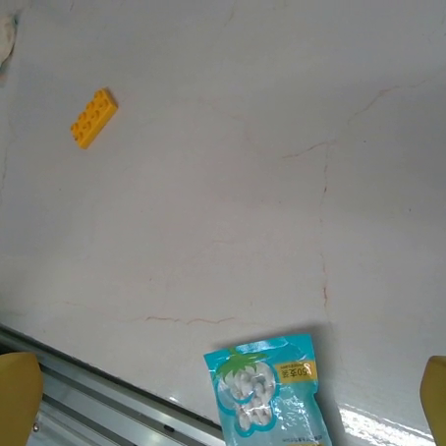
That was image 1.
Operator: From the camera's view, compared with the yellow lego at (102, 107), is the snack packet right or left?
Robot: Right
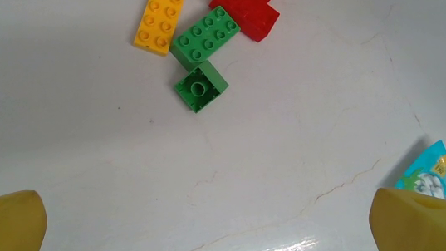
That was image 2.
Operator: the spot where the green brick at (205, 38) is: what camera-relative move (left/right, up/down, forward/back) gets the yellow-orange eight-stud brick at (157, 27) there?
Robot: Right 4.4 centimetres, down 1.0 centimetres, forward 0.2 centimetres
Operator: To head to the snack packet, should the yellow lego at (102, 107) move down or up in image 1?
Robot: Down
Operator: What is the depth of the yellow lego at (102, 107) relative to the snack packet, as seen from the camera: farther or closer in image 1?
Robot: Farther
